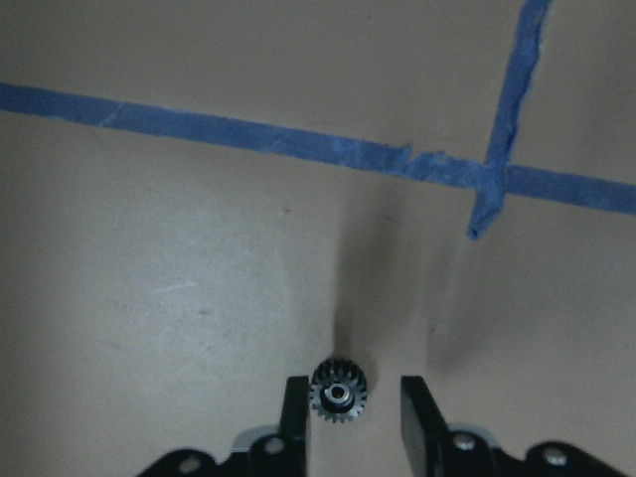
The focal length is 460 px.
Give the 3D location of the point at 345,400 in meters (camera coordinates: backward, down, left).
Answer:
(-0.174, 0.061, -0.010)

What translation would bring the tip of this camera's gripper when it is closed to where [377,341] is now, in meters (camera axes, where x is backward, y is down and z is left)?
(-0.016, -0.018, -0.010)

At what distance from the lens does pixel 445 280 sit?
169mm

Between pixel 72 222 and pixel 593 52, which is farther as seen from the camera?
pixel 72 222

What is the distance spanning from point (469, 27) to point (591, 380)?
0.134 m

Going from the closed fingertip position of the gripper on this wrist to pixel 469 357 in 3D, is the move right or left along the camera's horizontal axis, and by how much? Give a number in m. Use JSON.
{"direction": "right", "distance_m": 0.044}

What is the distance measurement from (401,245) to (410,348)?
0.130ft

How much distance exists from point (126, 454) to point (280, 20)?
185 mm

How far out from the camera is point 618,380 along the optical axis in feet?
0.557

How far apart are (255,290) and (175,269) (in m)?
0.032

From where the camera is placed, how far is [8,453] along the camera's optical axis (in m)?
0.203

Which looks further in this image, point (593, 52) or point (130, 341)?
point (130, 341)

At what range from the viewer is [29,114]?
17.4 centimetres

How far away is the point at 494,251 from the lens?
0.165 metres

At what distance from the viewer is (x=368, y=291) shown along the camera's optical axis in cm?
17.3

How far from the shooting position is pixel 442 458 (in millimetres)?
106

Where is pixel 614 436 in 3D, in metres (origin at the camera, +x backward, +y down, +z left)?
(-0.174, 0.075, -0.112)

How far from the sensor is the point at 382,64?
15.7 cm

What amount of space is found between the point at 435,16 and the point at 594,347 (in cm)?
13.0

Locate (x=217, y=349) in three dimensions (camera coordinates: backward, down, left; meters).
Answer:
(-0.183, 0.044, 0.041)

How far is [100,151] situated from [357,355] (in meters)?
0.124

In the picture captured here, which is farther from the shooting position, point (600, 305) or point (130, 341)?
point (130, 341)

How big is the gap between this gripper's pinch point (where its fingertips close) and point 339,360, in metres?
0.022

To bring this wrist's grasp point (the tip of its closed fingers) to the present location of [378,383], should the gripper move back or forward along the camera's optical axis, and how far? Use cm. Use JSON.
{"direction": "forward", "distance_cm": 1.9}

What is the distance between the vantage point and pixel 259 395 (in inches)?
7.29
